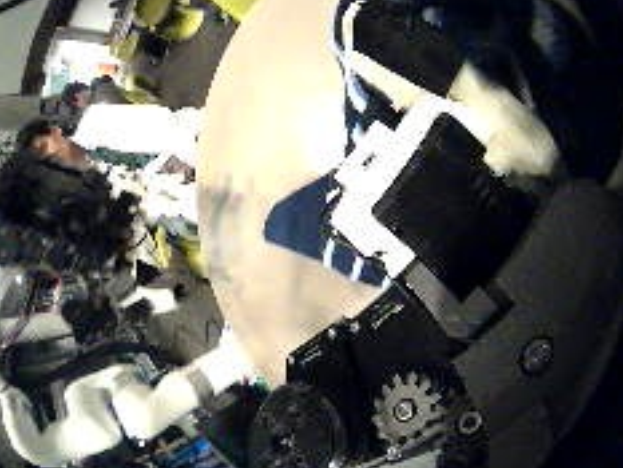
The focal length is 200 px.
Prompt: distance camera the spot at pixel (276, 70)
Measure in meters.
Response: Close to 0.223 meters.

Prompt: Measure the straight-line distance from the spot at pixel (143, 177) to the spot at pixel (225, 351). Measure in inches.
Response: ~16.8 inches

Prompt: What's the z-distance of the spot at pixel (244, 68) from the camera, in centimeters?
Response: About 24.7 centimeters from the camera.

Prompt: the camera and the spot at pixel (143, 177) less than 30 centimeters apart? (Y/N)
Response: Y

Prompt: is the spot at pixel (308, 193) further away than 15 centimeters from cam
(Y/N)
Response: Y

